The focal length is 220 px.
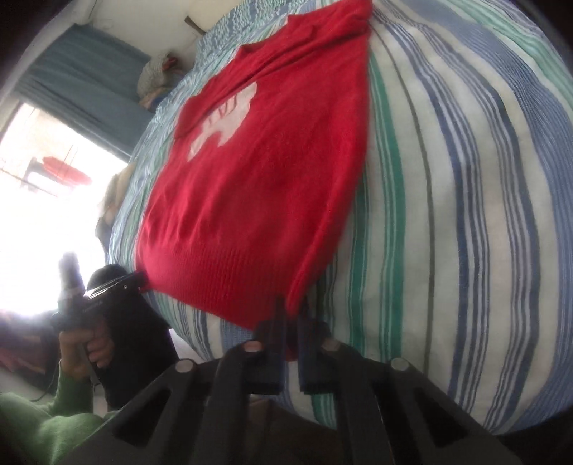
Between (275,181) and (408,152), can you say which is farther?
(275,181)

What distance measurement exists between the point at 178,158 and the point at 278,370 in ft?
1.06

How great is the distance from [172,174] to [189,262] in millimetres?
183

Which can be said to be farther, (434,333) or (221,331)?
(221,331)

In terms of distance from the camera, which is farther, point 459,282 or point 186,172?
point 186,172

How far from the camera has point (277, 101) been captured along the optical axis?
16.2cm

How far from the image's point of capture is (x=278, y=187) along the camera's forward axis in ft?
0.43

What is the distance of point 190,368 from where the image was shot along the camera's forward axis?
0.204 feet

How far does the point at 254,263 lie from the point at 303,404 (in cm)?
9.2

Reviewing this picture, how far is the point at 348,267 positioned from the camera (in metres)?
0.10

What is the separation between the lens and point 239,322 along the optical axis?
128 millimetres

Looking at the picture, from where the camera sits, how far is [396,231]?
8.9 cm

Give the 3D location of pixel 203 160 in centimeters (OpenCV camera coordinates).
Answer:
(-9.1, -9.2, 21.2)

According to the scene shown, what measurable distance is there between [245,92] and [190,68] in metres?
2.47

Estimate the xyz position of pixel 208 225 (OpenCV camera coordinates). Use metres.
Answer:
(-0.058, -0.014, 0.153)

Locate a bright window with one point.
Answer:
(43, 186)

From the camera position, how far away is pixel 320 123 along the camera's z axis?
127 mm

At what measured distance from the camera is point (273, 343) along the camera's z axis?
0.262ft
